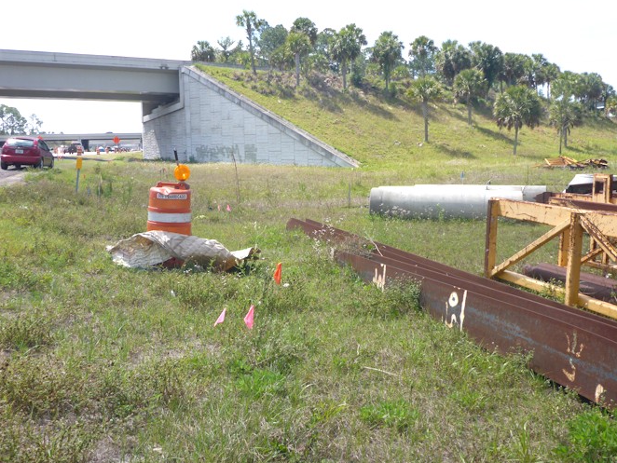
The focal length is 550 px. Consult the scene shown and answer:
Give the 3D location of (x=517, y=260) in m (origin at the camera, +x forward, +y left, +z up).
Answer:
(6.62, -2.50, -0.34)

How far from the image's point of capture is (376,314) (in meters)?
5.91

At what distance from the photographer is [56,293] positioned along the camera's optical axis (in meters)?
6.37

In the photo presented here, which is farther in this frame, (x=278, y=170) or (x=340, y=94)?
(x=340, y=94)

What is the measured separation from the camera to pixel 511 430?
350 cm

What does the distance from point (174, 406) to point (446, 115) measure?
66435 millimetres

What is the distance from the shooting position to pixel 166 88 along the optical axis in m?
52.7

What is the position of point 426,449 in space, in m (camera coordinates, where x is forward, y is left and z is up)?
(3.35, -0.71, -1.31)

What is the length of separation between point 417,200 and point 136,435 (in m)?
10.9

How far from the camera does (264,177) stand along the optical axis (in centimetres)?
2613

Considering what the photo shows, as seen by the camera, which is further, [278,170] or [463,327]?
[278,170]

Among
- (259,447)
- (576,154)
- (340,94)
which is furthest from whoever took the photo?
(340,94)

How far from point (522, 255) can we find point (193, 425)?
4.50 meters

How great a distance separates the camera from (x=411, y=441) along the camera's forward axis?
135 inches

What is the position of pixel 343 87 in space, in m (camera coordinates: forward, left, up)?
(69.78, -4.45, 18.42)

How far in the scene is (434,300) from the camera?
5775mm

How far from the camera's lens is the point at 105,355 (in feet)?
14.9

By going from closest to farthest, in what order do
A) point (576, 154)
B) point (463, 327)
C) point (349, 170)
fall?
point (463, 327)
point (576, 154)
point (349, 170)

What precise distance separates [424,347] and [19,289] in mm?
4733

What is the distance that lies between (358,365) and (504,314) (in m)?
1.39

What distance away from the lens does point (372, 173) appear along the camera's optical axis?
30563mm

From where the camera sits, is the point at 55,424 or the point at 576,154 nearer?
the point at 55,424

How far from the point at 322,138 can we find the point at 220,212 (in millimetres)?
36360
